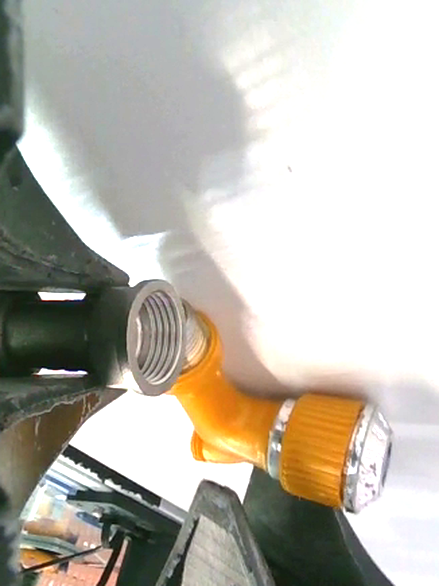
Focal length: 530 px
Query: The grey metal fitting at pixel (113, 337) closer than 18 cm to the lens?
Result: yes
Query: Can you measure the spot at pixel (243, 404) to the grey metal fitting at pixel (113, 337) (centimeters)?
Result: About 9.6 cm, straight-line.
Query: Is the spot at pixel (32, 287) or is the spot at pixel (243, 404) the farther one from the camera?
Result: It would be the spot at pixel (243, 404).
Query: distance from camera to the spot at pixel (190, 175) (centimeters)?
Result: Maybe 12.4 cm.
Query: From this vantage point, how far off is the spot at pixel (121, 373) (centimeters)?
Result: The spot at pixel (121, 373) sits about 10.6 cm away.
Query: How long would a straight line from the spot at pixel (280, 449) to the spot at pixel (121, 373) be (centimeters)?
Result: About 8.3 cm, straight-line.
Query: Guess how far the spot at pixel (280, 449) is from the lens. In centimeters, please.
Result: Roughly 16.9 cm.
